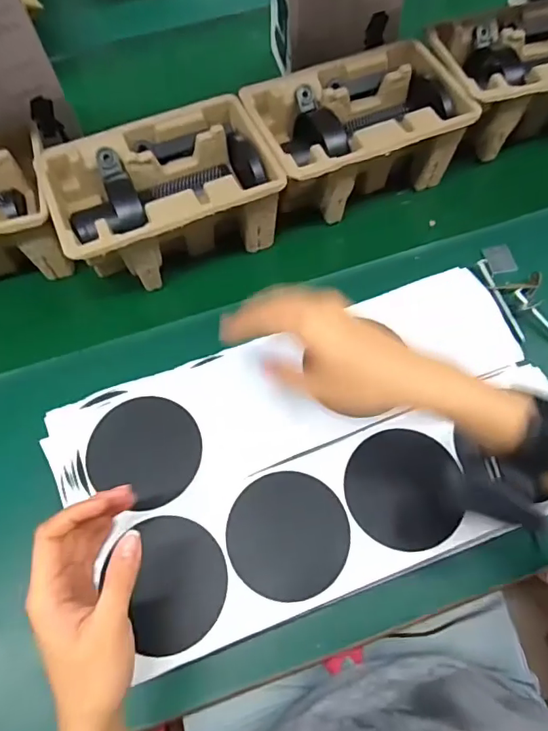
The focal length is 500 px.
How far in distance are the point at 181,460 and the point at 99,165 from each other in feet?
1.040

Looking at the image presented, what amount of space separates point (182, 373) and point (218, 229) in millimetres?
199

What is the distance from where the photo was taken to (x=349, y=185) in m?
0.544

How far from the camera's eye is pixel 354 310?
472mm

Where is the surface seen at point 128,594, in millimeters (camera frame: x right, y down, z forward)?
(-89, 140, 304)

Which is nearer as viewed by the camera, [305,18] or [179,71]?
[305,18]

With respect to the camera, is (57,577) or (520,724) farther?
(57,577)

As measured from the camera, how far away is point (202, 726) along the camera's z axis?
55.4 cm

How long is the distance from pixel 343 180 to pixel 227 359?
9.45 inches

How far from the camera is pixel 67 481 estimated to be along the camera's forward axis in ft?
1.356

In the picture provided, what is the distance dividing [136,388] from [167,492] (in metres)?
0.103

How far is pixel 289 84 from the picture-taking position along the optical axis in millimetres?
551

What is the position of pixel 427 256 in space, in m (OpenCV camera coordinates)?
(0.173, -0.124, 0.562)

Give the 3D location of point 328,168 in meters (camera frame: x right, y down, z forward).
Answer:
(0.054, -0.195, 0.492)

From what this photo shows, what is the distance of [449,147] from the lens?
566 millimetres

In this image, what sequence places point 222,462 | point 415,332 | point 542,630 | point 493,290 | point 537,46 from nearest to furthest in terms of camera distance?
point 222,462 < point 415,332 < point 493,290 < point 537,46 < point 542,630

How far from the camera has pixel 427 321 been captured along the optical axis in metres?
0.471

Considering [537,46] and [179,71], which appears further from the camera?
[179,71]

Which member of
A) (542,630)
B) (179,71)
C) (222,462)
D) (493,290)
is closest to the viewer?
(222,462)

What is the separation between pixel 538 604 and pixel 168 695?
85.5cm

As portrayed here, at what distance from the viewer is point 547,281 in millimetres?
545

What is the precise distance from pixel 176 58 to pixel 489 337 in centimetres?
61.4

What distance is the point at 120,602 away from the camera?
29.9cm
